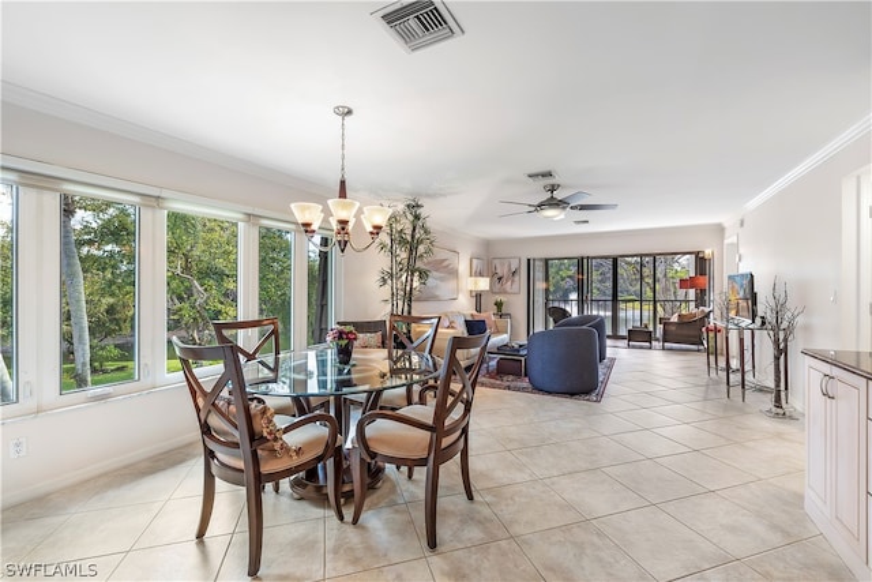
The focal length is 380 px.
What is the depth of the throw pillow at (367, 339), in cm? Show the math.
Edges: (354, 344), (383, 343)
True size ≈ 33.4 cm
Size in the image = √((383 − 354)² + (344 − 343)²) = 29 px
Distance from the camera = focal length × true size ÷ size in the image = 380 × 33.4 ÷ 29 = 437.7 cm
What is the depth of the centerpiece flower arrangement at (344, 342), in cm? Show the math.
Edges: (342, 325), (342, 365)
True size ≈ 27.4 cm
Size in the image = 365 − 325 = 40 px
Distance from the camera = focal length × true size ÷ size in the image = 380 × 27.4 ÷ 40 = 260.3 cm
